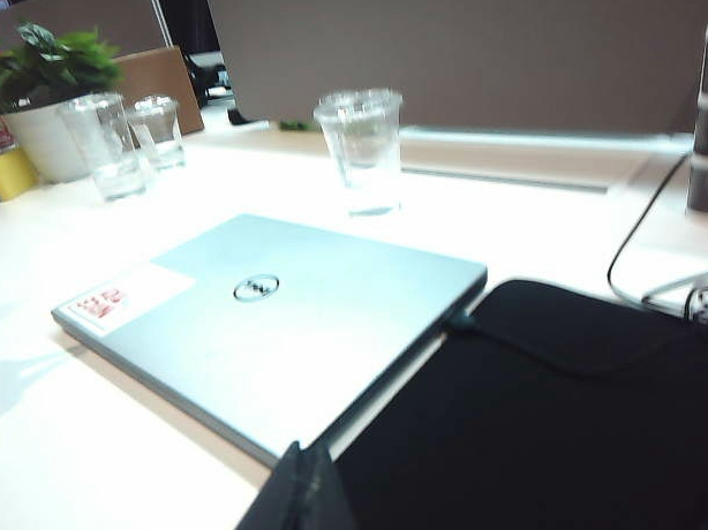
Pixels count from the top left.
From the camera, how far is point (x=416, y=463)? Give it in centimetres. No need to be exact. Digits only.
28
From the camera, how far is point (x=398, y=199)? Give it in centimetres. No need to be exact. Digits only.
58
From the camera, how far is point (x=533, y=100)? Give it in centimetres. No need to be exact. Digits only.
67
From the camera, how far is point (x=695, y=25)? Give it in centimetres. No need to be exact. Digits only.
52
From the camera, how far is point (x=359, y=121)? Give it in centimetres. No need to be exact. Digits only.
52
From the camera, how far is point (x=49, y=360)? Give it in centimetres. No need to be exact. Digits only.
44
